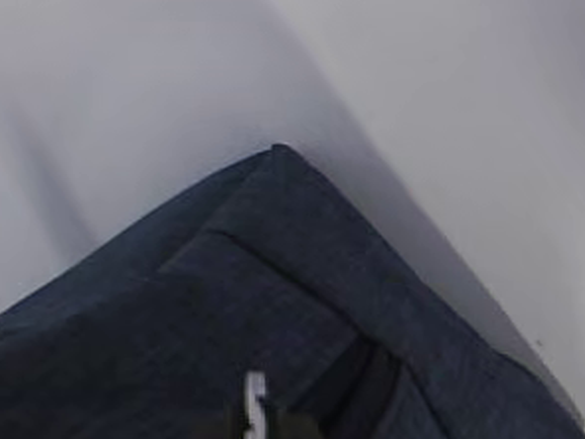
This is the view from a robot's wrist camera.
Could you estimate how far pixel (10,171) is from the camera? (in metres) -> 0.335
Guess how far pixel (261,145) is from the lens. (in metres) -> 0.302
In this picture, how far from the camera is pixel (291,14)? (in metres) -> 0.292
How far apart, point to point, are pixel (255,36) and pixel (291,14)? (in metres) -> 0.013
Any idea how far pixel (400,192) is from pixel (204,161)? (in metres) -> 0.064
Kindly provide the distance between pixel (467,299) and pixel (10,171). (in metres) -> 0.161
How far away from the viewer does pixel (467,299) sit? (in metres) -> 0.289
